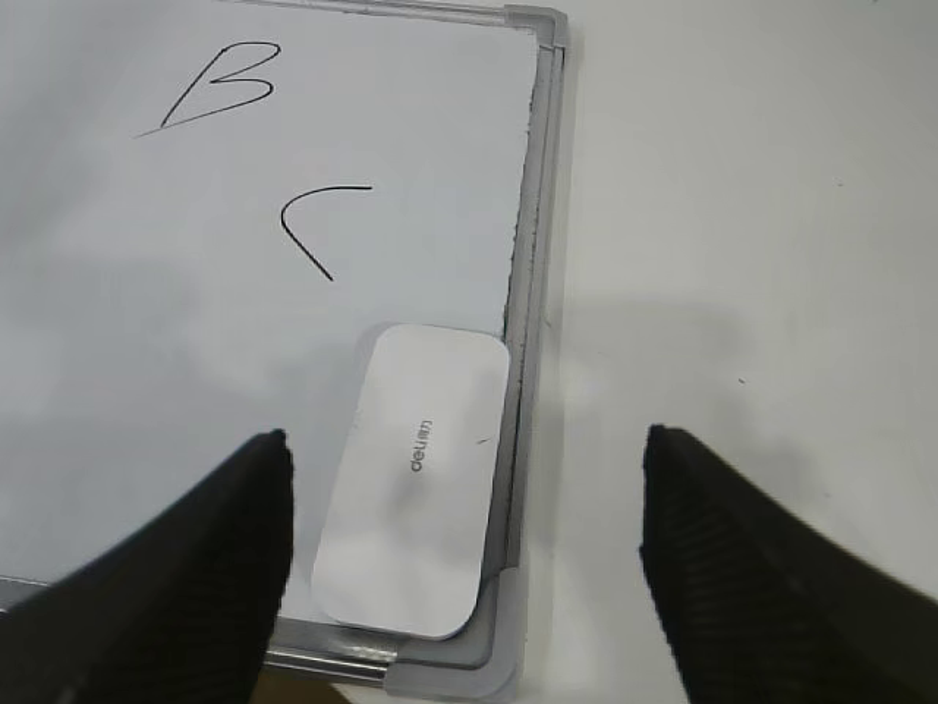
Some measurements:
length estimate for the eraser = 13.1 centimetres
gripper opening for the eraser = 6.0 centimetres
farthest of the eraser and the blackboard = The blackboard
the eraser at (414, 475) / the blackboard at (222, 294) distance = 16.0 centimetres
